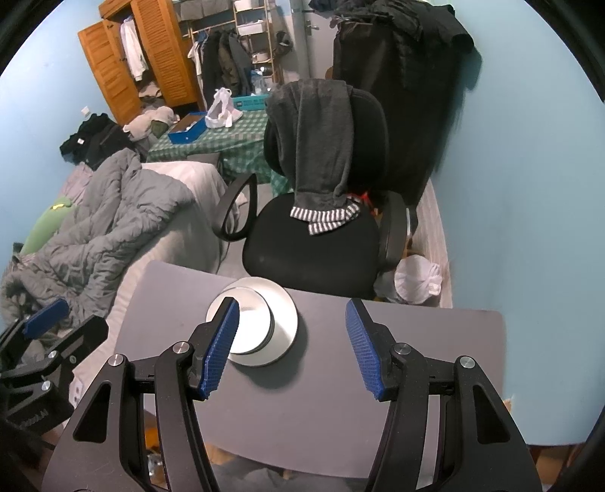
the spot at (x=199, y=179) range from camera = 1.1 meters.
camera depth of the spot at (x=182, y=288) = 0.5 meters.
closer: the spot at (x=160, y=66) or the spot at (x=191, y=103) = The spot at (x=160, y=66).
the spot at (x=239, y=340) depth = 0.3 meters.
